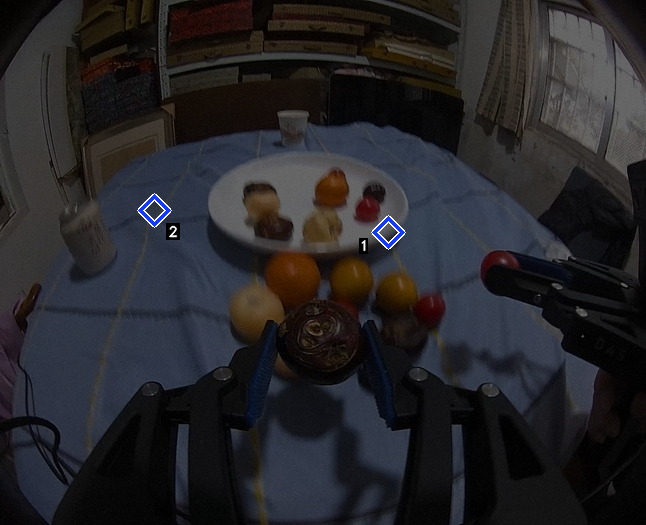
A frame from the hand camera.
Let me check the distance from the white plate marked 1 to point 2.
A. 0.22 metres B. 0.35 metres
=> B. 0.35 metres
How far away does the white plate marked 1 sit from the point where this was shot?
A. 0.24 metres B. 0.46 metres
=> A. 0.24 metres
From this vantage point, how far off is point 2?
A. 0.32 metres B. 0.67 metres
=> A. 0.32 metres
